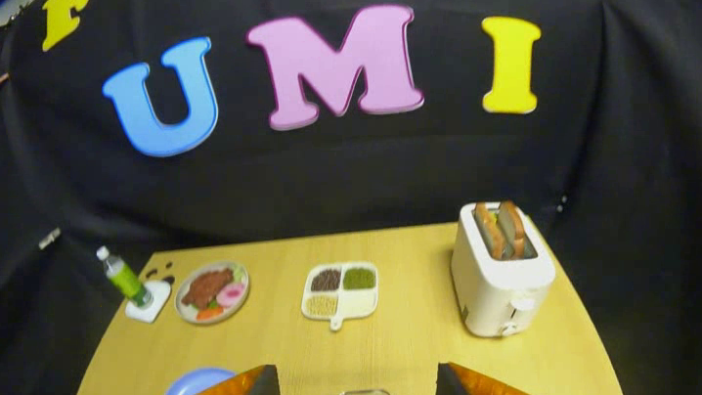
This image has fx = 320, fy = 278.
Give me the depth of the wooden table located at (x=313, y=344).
The depth of the wooden table located at (x=313, y=344) is 529 millimetres.
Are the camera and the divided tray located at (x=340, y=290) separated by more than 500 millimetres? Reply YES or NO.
YES
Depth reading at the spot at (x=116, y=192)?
In this image, the depth of the spot at (x=116, y=192) is roughly 834 millimetres.
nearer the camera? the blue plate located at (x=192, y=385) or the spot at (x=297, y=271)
Of the blue plate located at (x=192, y=385) and the spot at (x=297, y=271), nearest the camera position is the blue plate located at (x=192, y=385).
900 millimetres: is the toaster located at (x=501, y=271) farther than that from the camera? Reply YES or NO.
NO
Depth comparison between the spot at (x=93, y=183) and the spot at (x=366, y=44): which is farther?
As for the spot at (x=93, y=183) and the spot at (x=366, y=44), the farther away is the spot at (x=93, y=183).
